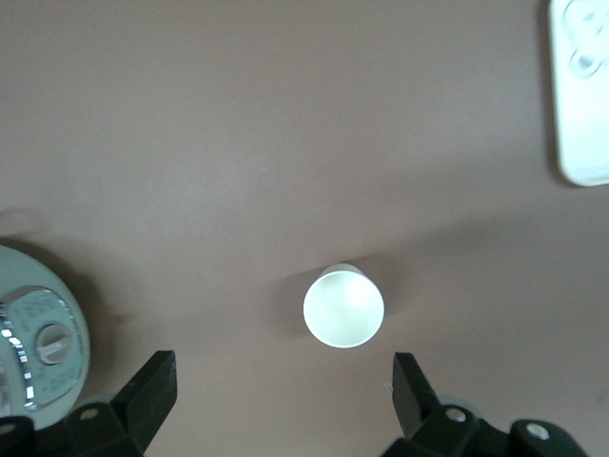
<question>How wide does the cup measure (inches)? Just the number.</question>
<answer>3.0</answer>
